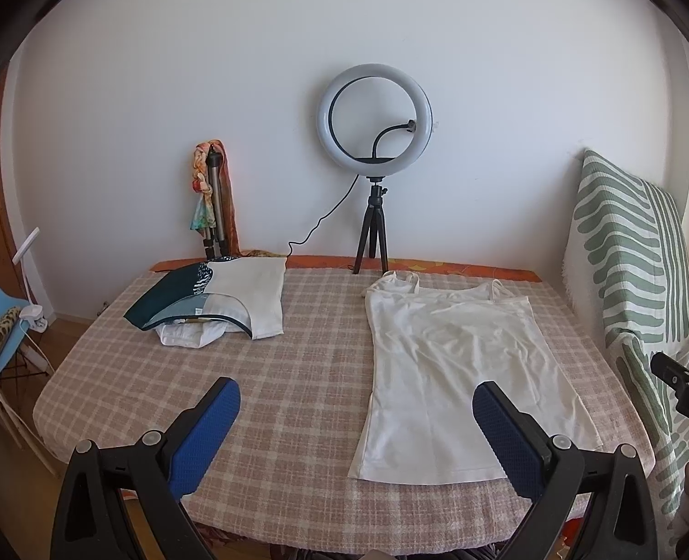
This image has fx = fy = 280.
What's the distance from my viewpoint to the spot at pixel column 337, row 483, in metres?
Approximately 0.250 m.
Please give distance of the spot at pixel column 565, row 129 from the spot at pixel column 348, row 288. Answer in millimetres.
Somewhere around 706 mm.
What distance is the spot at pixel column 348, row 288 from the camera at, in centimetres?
I'd estimate 59.1 cm.
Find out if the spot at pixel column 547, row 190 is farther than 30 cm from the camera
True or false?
True
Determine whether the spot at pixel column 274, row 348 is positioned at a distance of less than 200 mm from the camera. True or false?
False
